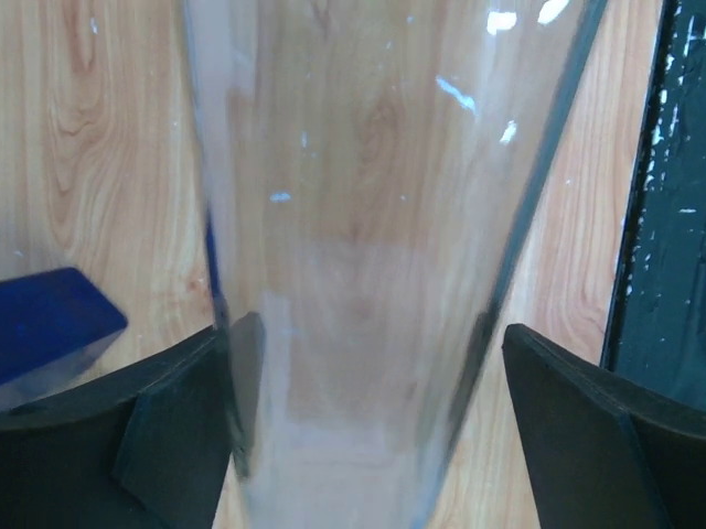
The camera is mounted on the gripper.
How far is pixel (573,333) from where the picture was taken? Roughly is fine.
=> Approximately 12 inches.
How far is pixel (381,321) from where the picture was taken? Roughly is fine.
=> Approximately 13 inches.
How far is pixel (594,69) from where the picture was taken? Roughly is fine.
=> Approximately 11 inches.
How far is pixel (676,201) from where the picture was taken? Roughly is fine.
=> Approximately 11 inches.
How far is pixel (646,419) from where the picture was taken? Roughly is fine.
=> Approximately 3 inches.
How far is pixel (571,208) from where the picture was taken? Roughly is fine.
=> Approximately 12 inches.
